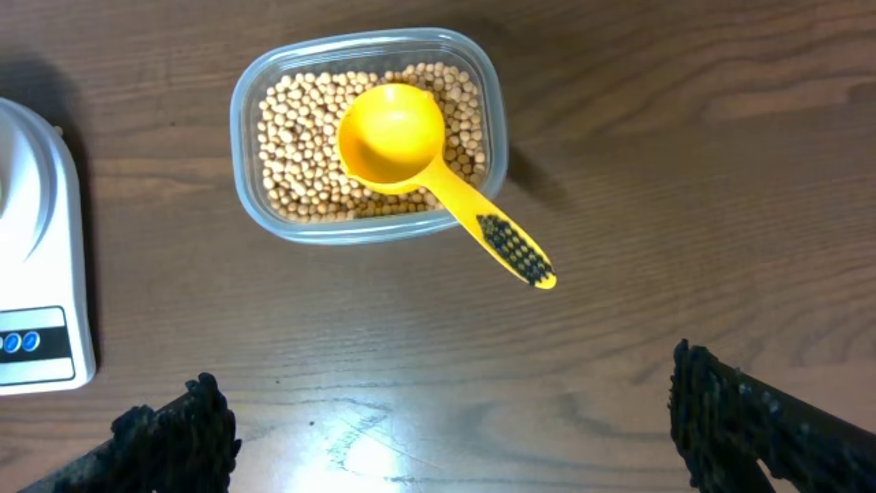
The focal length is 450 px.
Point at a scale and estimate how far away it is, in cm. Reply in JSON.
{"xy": [47, 349], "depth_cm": 31.6}
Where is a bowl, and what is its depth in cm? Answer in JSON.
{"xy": [378, 52], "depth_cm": 26.5}
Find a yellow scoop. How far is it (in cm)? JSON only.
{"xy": [390, 132], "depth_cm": 26.8}
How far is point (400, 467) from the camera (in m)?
0.32
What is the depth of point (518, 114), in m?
0.33
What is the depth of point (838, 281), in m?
0.31
